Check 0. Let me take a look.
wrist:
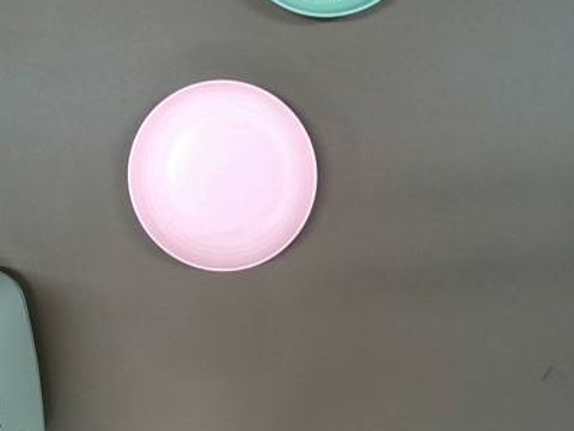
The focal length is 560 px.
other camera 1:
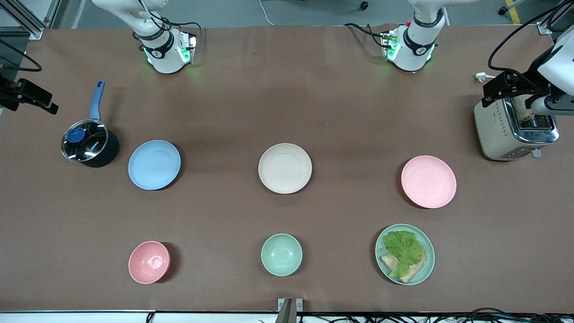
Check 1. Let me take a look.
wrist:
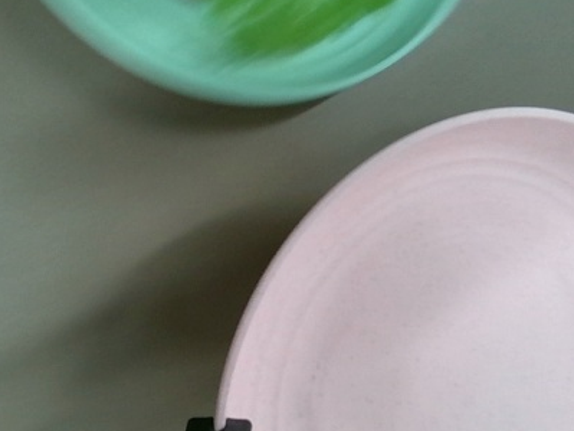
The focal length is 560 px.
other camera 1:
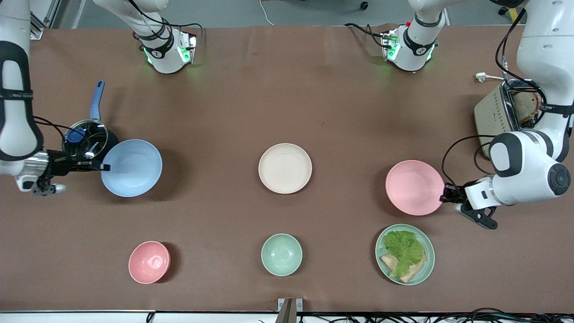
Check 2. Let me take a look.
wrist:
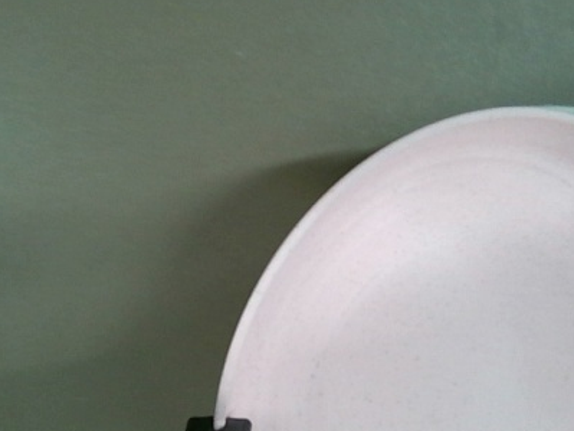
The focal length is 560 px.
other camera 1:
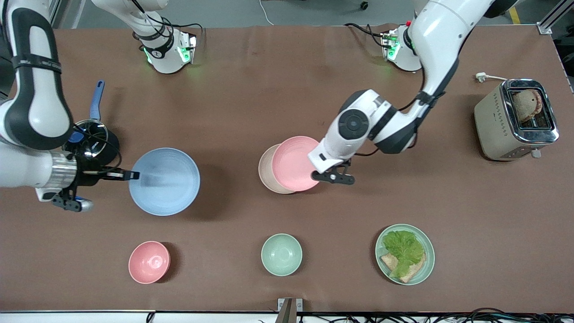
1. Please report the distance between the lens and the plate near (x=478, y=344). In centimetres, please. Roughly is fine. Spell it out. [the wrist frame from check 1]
nineteen centimetres
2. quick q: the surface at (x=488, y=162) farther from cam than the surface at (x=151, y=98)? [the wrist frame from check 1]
no
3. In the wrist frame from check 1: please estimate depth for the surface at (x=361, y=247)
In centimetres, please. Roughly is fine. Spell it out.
seventeen centimetres
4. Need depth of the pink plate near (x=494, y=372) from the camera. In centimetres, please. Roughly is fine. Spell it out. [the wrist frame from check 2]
twenty centimetres
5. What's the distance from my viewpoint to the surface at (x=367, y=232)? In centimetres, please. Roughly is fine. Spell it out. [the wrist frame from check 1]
seventeen centimetres
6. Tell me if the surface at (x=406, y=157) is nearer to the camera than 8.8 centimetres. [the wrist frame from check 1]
no
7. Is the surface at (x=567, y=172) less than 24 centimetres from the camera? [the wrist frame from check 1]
yes
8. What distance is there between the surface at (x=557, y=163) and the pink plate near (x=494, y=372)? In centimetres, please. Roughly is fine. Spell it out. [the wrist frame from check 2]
eight centimetres
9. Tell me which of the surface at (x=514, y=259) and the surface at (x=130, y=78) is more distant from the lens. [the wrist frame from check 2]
the surface at (x=130, y=78)
